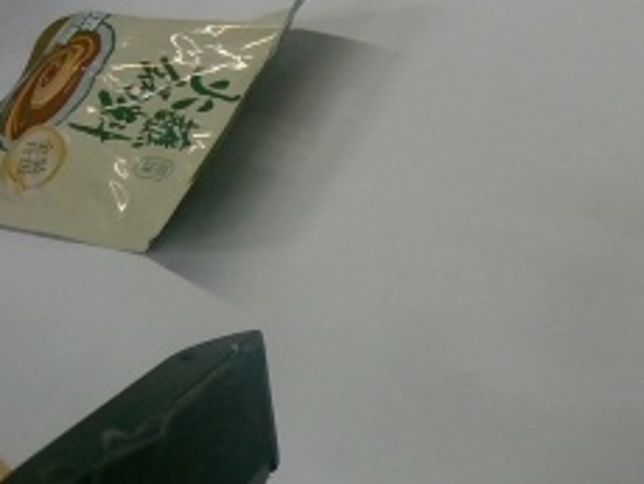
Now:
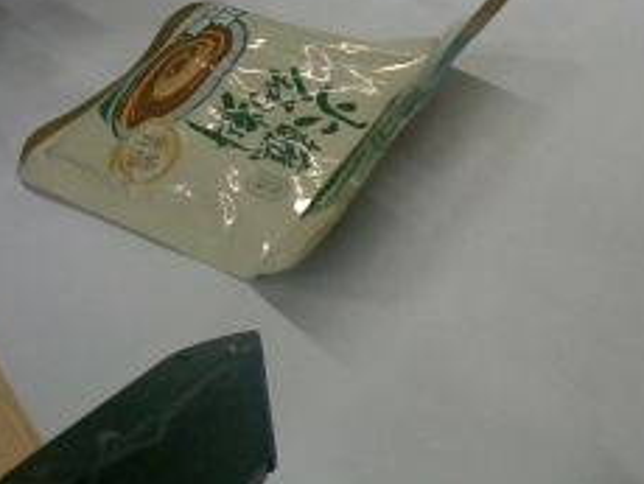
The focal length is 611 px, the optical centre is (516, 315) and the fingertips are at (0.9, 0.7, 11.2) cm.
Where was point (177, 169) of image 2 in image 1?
[66, 168]
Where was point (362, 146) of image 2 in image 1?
[236, 116]
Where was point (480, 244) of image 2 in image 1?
[353, 181]
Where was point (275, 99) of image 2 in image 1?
[150, 89]
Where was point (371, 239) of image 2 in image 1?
[251, 194]
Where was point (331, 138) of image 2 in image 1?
[208, 115]
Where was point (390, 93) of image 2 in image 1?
[258, 65]
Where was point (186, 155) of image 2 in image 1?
[72, 154]
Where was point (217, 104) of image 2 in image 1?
[94, 103]
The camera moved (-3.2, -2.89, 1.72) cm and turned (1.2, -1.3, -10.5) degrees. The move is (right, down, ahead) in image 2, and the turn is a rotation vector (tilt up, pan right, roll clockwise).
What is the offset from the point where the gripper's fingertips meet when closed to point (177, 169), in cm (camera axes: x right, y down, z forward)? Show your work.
In image 1: (66, 168)
Lens distortion: small
Without the rotation = (66, 168) rotated by (-1.2, 1.3, 10.5) degrees = (122, 107)
Disparity in y = 107 - 169 = -62 px
Pixels from centre = 107 - 315 = -208 px
Depth = (focal length × move down - pixels from centre × move ahead) / disparity = (611 × (-2.89) - (-208) × 1.72) / (-62) = (-1765.79 - (-357.76)) / (-62) = -1408.03 / (-62) = 22.7 cm
Right of the camera = (x - centre x) × depth / focal length = (177 - 516) × 22.7 / 611 = -12.6 cm
Down from the camera = (y - centre y) × depth / focal length = (169 - 315) × 22.7 / 611 = -5.4 cm
Offset = (right, down, depth) - fingertips = (-12.6, -5.4, 22.7) - (0.9, 0.7, 11.2) = (-13.5, -6.1, 11.5) cm
Would the fingertips close on that exact spot? no
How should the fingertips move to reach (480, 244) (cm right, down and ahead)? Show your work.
In image 1: (353, 181)
Lens distortion: small
Without the rotation = (353, 181) rotated by (-1.2, 1.3, 10.5) degrees = (394, 169)
Disparity in x = 394 - 480 = -86 px
Pixels from centre = 394 - 516 = -122 px
Depth = (focal length × move right - pixels from centre × move ahead) / disparity = (611 × (-3.2) - (-122) × 1.72) / (-86) = (-1955.2 - (-209.84)) / (-86) = -1745.36 / (-86) = 20.3 cm
Right of the camera = (x - centre x) × depth / focal length = (480 - 516) × 20.3 / 611 = -1.2 cm
Down from the camera = (y - centre y) × depth / focal length = (244 - 315) × 20.3 / 611 = -2.4 cm
Offset = (right, down, depth) - fingertips = (-1.2, -2.4, 20.3) - (0.9, 0.7, 11.2) = (-2.1, -3.1, 9.1) cm
Would the fingertips close on that exact spot? no
